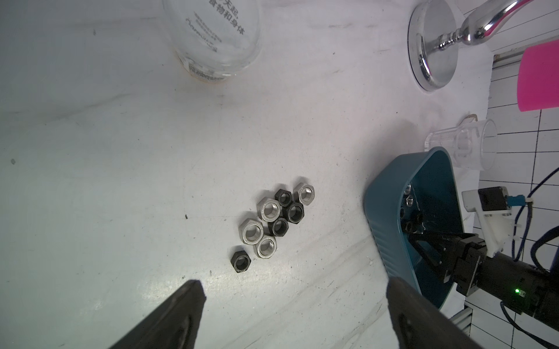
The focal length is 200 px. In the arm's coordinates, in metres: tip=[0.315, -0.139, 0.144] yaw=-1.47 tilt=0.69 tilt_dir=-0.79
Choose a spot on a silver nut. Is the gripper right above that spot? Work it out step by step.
Silver nut: pixel (303, 193)
Where the gripper would land: (223, 221)
Offset right in the image ≈ 0.098 m
Offset up in the image ≈ 0.019 m
Image right, in the arm's axes = (cos(yaw), sin(yaw)) = (cos(-1.47), sin(-1.47)) = (0.101, -0.995)
Image up, in the arm's axes = (-sin(yaw), cos(yaw)) = (0.995, 0.101)
Move = offset right × image right + offset up × image up = 0.098 × (0.101, -0.995) + 0.019 × (0.995, 0.101) = (0.029, -0.096) m
New position = tip + move = (0.315, -0.139) + (0.029, -0.096) = (0.344, -0.235) m
Distance to move = √(0.029² + (-0.096)²) = 0.100 m
Lined up (within 0.02 m)? 0.100 ≥ 0.02, so no
